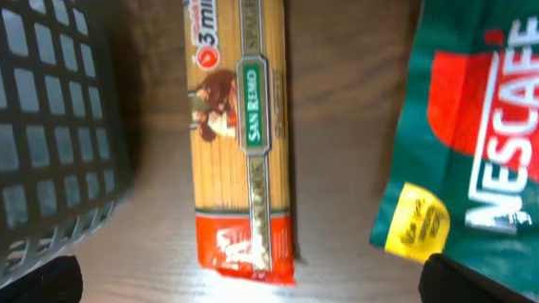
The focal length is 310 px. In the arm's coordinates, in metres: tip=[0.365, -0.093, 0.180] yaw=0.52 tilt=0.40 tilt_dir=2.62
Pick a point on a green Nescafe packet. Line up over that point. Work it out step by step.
Green Nescafe packet: at (486, 161)
Going straight down, the gripper lands at: (298, 190)
Gap right in the picture: about 0.121 m
Gap up in the picture: about 0.032 m
Picture right, in the arm's axes = (cos(yaw), sin(yaw)) = (cos(0.52), sin(0.52)) = (0.868, 0.497)
Picture up, in the arm's axes = (-sin(yaw), cos(yaw)) = (-0.497, 0.868)
Move = gap right * picture right + gap up * picture up = 0.121 * (0.868, 0.497) + 0.032 * (-0.497, 0.868) = (0.089, 0.088) m
Goal = tip + move = (0.365, -0.093) + (0.089, 0.088) = (0.454, -0.005) m
Distance to move = sqrt(0.089^2 + 0.088^2) = 0.125 m
Lined up already (within 0.02 m)? 0.125 >= 0.02, so no
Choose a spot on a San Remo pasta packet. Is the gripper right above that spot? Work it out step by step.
San Remo pasta packet: at (242, 142)
Going straight down, the gripper lands at: (298, 190)
Gap right in the picture: about -0.045 m
Gap up in the picture: about 0.043 m
Picture right, in the arm's axes = (cos(yaw), sin(yaw)) = (cos(0.52), sin(0.52)) = (0.868, 0.497)
Picture up, in the arm's axes = (-sin(yaw), cos(yaw)) = (-0.497, 0.868)
Move = gap right * picture right + gap up * picture up = -0.045 * (0.868, 0.497) + 0.043 * (-0.497, 0.868) = (-0.060, 0.015) m
Goal = tip + move = (0.365, -0.093) + (-0.060, 0.015) = (0.305, -0.078) m
Distance to move = sqrt((-0.060)^2 + 0.015^2) = 0.062 m
Lined up (within 0.02 m)? 0.062 >= 0.02, so no
